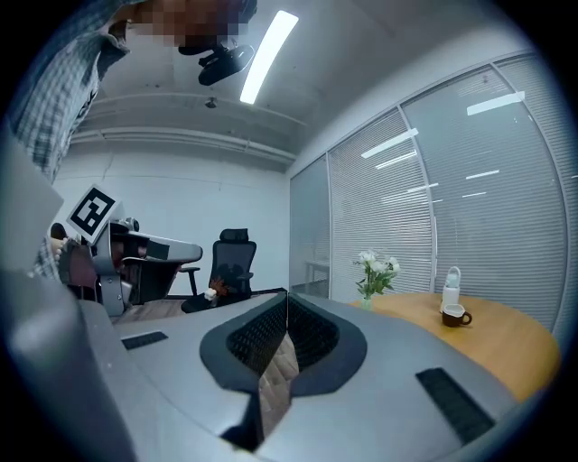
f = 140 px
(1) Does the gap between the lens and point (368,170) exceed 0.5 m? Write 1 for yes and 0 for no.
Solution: 1
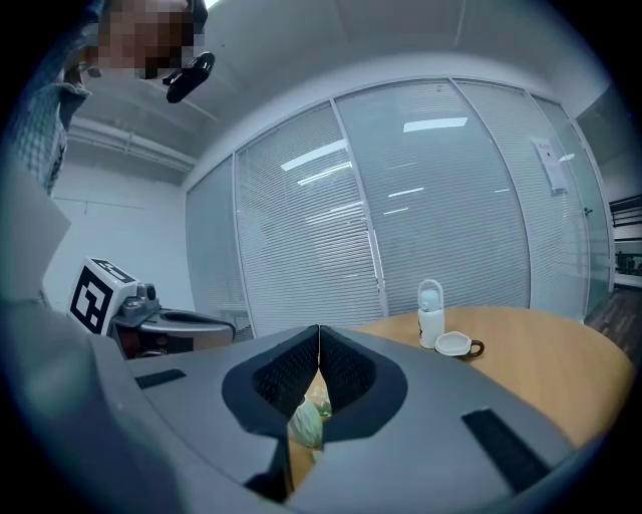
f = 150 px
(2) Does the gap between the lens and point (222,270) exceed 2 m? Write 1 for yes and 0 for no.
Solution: 0
